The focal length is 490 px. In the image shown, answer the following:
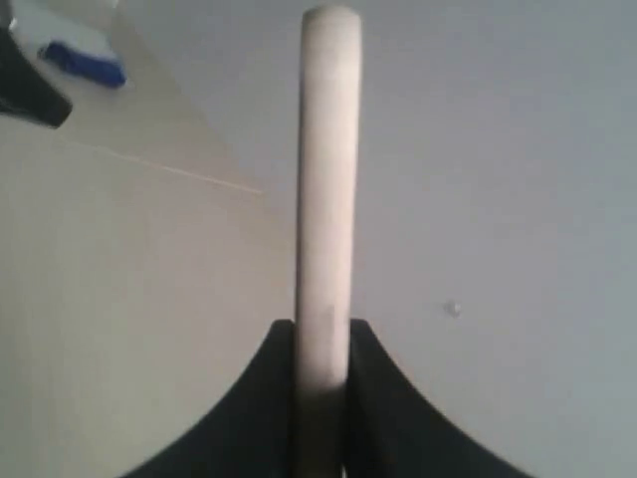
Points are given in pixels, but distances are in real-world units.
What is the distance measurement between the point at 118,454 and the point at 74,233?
0.33 meters

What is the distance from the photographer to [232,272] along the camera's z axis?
0.76 m

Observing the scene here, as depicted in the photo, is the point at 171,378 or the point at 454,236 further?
the point at 454,236

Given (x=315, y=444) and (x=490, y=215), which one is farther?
(x=490, y=215)

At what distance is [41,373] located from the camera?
0.44m

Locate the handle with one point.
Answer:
(327, 199)

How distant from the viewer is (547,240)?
0.64m

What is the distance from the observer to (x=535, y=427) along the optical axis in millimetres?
611

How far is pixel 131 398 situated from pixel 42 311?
0.14 m

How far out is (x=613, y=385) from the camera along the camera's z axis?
55.9 cm

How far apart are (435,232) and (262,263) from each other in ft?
0.95

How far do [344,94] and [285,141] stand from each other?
2.982ft

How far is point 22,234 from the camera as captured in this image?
594mm

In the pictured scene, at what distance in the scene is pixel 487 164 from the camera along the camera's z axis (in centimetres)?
71.3

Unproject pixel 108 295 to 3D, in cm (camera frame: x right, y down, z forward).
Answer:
(-24.2, 8.6, 57.4)

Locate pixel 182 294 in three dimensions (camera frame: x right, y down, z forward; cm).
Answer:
(-17.6, 9.6, 64.6)

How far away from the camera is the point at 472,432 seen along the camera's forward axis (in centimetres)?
66.6
